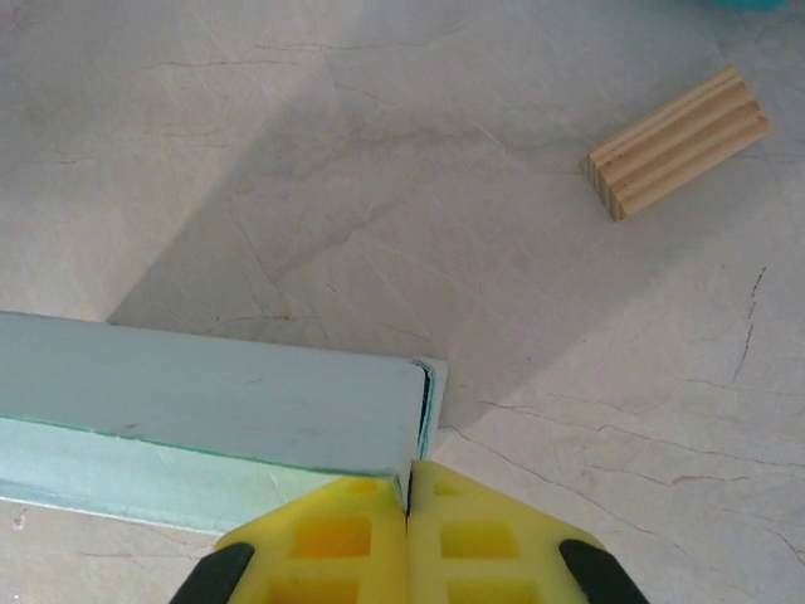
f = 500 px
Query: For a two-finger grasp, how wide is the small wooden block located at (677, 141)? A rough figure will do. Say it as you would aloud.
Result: twenty-eight millimetres
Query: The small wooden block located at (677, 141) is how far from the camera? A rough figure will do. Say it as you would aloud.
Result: one hundred eighty-one millimetres
